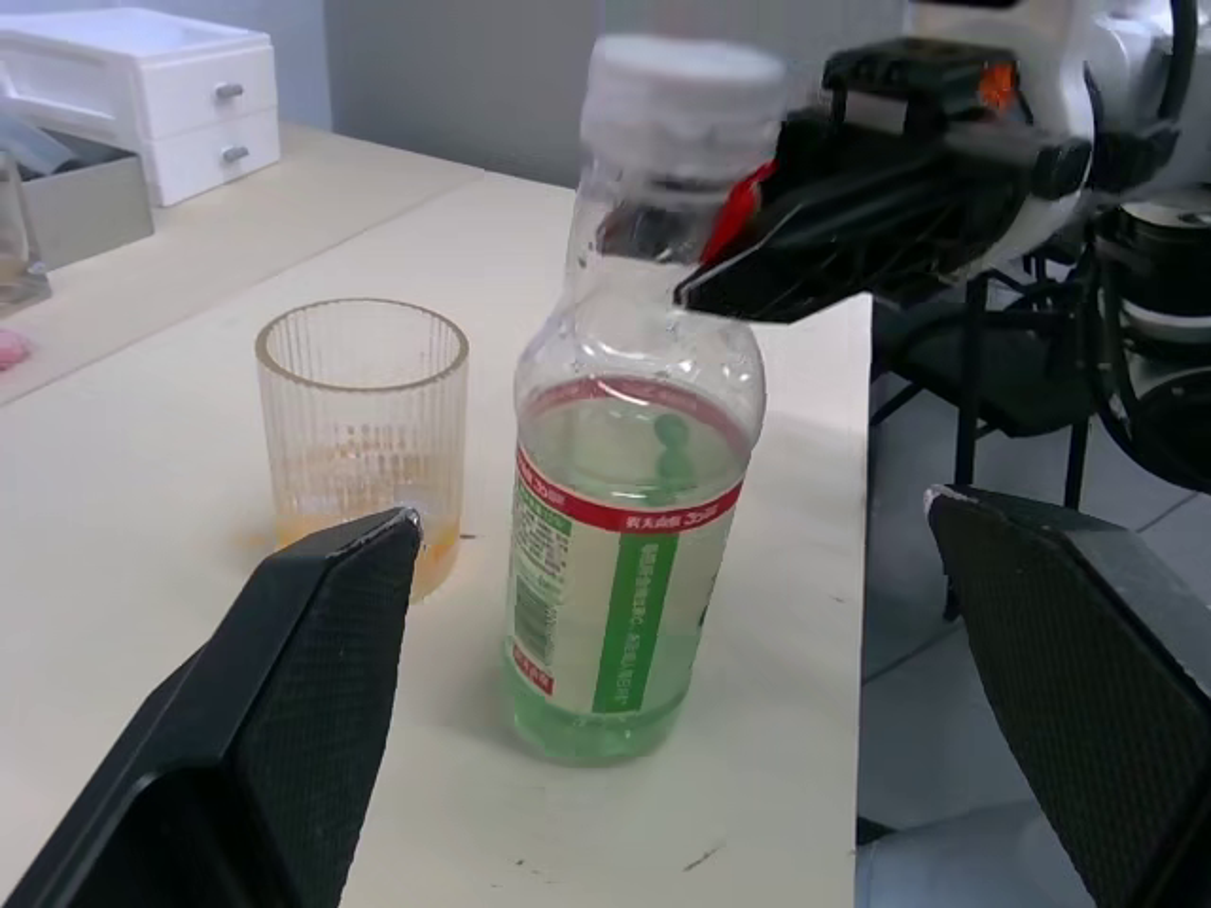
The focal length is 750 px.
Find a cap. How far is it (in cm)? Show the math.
Pixel: (674, 104)
Endpoints: (586, 95), (780, 119)
Size in the image = √((780 − 586)² + (119 − 95)²) = 195 px
True size ≈ 3.8 cm
Distance = focal length × true size / size in the image = 750 × 3.8 / 195 = 14.6 cm
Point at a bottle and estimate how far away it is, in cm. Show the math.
Pixel: (640, 392)
Endpoints: (516, 393), (763, 410)
Size in the image = √((763 − 516)² + (410 − 393)²) = 248 px
True size ≈ 6.2 cm
Distance = focal length × true size / size in the image = 750 × 6.2 / 248 = 18.8 cm
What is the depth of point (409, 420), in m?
0.238
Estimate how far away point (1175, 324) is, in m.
0.289
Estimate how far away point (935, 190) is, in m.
0.166
